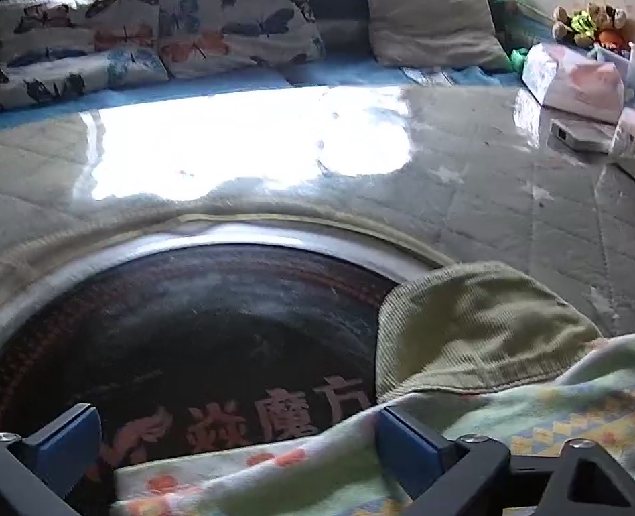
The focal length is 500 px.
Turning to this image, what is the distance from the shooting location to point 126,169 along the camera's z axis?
1.058 ft

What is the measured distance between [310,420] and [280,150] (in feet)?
0.737

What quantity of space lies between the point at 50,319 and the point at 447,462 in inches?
7.41

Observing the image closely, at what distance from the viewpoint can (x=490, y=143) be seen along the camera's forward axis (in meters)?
0.410

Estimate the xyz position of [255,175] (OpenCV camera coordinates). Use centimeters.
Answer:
(-4.0, -5.4, 32.4)

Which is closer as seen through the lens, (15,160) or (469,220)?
(469,220)

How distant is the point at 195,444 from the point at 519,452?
0.115m

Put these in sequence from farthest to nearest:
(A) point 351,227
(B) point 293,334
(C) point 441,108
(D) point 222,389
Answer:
(C) point 441,108, (A) point 351,227, (B) point 293,334, (D) point 222,389

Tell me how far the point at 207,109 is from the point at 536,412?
357 millimetres

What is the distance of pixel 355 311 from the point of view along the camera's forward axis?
0.234 m

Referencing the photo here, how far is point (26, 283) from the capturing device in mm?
226

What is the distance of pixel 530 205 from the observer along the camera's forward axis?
0.328 meters

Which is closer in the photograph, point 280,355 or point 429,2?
point 280,355

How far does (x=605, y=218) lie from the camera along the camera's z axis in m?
0.332

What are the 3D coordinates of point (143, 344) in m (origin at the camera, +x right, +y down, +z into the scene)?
(-0.075, 0.037, 0.204)

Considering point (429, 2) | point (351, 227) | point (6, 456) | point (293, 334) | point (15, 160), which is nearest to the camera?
point (6, 456)

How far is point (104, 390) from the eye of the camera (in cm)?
18.3

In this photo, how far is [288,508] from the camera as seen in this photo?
0.453 feet

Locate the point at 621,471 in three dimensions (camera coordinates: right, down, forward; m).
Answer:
(0.062, 0.040, 0.079)

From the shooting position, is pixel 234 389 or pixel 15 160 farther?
pixel 15 160

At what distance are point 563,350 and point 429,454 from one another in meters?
0.117

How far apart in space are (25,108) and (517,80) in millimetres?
1716

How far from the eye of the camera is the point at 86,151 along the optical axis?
1.132ft
